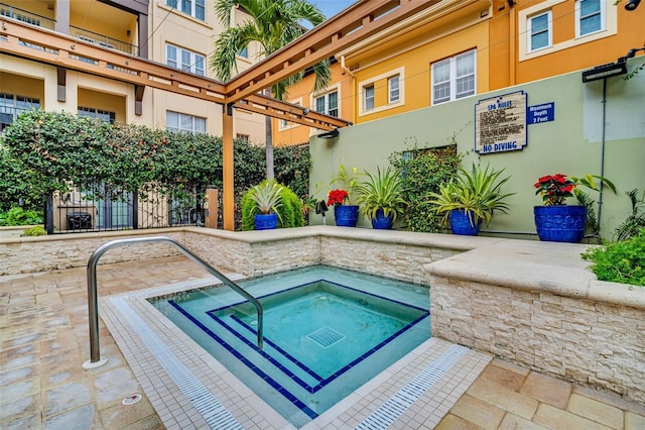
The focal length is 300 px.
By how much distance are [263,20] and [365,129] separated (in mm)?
3788

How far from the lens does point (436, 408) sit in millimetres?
1748

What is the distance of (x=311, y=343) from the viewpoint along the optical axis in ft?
10.1

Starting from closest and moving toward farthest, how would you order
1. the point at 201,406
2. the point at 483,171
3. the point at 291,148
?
the point at 201,406, the point at 483,171, the point at 291,148

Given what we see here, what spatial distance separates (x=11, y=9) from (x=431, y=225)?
14.4 metres

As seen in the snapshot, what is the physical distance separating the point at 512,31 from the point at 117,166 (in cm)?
1008

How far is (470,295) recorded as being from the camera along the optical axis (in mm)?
2537

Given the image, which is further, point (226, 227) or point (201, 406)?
point (226, 227)

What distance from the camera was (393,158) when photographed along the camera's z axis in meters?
7.39

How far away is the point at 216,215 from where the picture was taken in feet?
24.0

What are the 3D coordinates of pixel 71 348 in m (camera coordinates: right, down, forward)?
(-2.15, 1.14, 2.53)

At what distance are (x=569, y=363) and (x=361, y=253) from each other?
3787mm

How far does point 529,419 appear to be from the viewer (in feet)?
5.49

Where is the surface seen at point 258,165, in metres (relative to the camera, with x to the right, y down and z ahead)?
(-1.94, -1.51, 8.98)

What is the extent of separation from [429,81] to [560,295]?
847cm

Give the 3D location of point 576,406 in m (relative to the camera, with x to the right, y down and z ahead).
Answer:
(1.55, 1.17, 1.81)

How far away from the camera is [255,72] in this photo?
18.4ft

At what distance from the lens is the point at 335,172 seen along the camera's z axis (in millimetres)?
8781

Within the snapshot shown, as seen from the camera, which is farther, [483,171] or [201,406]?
[483,171]

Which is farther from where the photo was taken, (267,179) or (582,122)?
(267,179)

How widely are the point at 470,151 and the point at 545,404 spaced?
5233 mm

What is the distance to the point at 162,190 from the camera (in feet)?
24.0

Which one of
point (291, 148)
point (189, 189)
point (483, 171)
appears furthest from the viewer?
point (291, 148)
